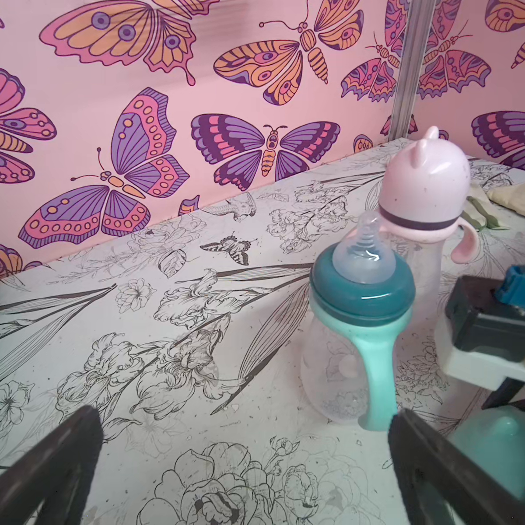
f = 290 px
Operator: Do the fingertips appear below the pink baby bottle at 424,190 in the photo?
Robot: yes
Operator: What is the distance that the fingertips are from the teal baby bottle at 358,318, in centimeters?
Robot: approximately 11.2 centimetres
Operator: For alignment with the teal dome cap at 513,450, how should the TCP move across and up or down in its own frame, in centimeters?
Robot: 16.8 centimetres right, 9.7 centimetres down
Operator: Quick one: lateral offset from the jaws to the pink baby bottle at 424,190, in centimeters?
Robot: 14.5 centimetres right
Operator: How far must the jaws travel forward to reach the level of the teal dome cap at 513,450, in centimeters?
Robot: approximately 5.1 centimetres
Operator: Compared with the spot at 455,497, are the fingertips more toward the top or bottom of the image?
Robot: top
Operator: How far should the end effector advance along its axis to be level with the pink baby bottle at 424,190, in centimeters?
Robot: approximately 17.5 centimetres
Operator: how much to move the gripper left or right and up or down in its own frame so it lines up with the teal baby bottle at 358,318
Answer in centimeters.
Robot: 6.9 centimetres right, 2.6 centimetres down
